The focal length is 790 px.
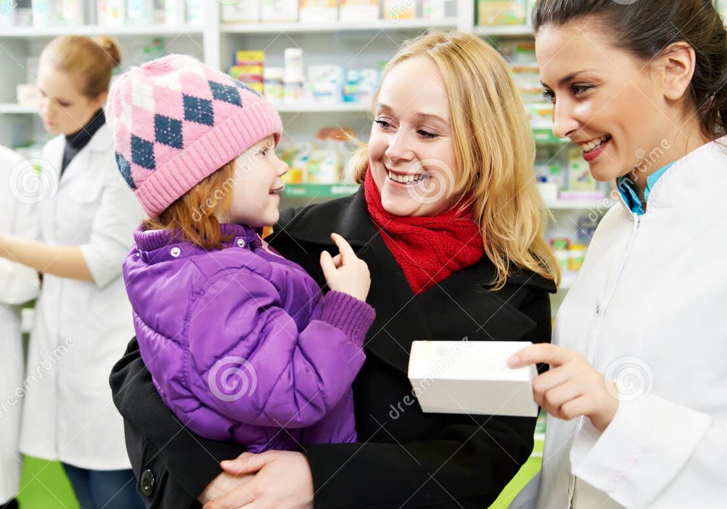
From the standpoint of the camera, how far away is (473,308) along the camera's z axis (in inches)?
50.0

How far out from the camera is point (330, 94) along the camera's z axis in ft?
11.5

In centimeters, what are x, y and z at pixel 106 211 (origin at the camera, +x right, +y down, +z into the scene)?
(-85, -14, 257)

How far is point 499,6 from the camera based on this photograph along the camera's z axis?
11.0ft

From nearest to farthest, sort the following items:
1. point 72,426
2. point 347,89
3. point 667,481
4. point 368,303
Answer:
1. point 667,481
2. point 368,303
3. point 72,426
4. point 347,89

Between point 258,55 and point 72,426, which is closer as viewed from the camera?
point 72,426

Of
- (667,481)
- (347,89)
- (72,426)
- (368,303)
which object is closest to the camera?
(667,481)

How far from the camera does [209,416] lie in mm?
1147

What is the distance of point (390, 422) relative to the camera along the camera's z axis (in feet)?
4.14

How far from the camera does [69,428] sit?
8.81ft

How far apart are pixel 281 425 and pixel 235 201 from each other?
1.24 feet

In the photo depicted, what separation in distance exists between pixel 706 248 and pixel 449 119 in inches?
17.4

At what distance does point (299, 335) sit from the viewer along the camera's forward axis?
44.2 inches

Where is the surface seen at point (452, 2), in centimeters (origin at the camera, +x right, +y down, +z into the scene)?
(37, -106, 340)

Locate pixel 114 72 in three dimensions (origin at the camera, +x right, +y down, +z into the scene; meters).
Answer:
(-1.12, -0.81, 3.53)

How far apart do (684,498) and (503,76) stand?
728 mm

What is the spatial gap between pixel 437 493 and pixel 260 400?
0.32 meters

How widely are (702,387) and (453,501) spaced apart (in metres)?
0.39

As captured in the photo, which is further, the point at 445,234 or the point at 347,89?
the point at 347,89

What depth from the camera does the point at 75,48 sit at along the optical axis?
2673 millimetres

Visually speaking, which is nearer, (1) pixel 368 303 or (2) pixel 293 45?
(1) pixel 368 303

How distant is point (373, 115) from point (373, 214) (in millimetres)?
176

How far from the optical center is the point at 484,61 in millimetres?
1345
